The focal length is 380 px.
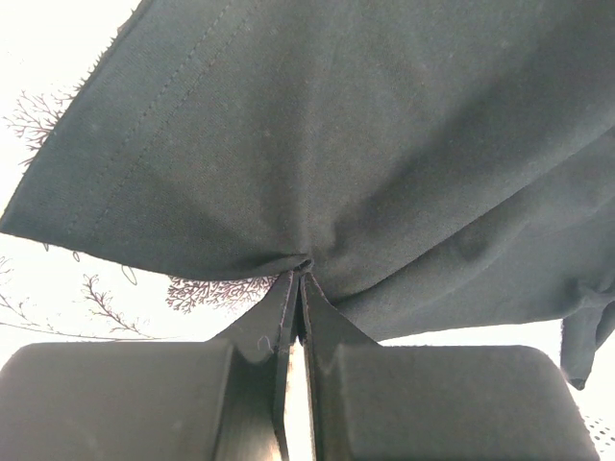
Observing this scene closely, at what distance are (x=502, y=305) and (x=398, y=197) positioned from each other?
0.156 m

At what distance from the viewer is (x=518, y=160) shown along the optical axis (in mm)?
162

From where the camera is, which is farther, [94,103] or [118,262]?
[118,262]

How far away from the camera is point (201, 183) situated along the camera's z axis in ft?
0.383

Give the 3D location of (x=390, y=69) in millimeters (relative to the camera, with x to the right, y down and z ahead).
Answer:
(32, -58, 131)

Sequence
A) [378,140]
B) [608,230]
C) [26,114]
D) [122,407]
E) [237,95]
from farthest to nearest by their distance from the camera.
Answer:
[608,230] → [378,140] → [237,95] → [26,114] → [122,407]

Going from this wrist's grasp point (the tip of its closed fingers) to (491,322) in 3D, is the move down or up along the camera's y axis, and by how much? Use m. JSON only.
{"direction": "down", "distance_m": 0.044}

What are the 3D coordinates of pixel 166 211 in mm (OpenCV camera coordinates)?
(-41, -7, 116)

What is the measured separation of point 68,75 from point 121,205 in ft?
0.117

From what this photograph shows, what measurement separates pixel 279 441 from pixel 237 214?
0.073 m

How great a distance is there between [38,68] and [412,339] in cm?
21.3

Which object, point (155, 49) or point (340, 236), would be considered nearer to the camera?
point (155, 49)

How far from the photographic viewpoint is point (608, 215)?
26.6cm

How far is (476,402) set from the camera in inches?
1.18

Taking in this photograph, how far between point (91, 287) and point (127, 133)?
49 mm

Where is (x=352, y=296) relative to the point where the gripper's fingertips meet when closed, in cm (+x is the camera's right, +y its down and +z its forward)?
(2.5, 1.1, 2.4)

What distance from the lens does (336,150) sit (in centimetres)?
13.7

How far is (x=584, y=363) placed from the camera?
40.5 centimetres

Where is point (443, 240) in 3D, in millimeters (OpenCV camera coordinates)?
(71, 3, 186)

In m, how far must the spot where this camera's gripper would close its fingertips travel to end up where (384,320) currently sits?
0.063

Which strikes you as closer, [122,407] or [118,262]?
[122,407]

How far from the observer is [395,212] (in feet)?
0.517

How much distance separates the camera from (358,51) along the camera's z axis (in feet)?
0.400

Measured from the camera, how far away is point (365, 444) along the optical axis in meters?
0.028

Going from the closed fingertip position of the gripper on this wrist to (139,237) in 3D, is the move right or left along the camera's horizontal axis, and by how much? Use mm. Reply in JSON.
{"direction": "left", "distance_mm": 48}

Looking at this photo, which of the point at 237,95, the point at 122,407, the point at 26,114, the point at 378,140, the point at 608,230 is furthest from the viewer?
the point at 608,230
